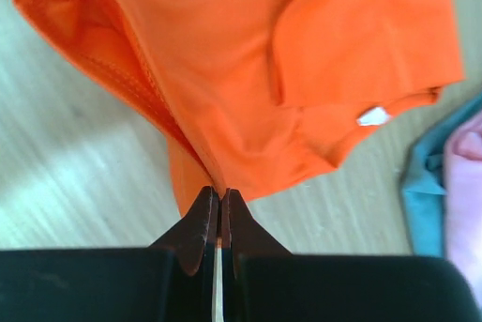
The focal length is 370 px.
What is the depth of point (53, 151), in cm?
24.0
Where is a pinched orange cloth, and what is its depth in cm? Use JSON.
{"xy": [266, 44], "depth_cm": 27.5}
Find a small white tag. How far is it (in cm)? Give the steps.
Pixel: (377, 116)
Opposite edges: (360, 125), (387, 111)
Apparent size = √((387 − 360)² + (125 − 111)²) = 30 px
Real size ≈ 2.9 cm
Distance from the camera = focal length × real size ÷ apparent size = 370 × 2.9 ÷ 30 = 35.8 cm
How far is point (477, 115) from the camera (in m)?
0.38
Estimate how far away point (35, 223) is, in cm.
24.7
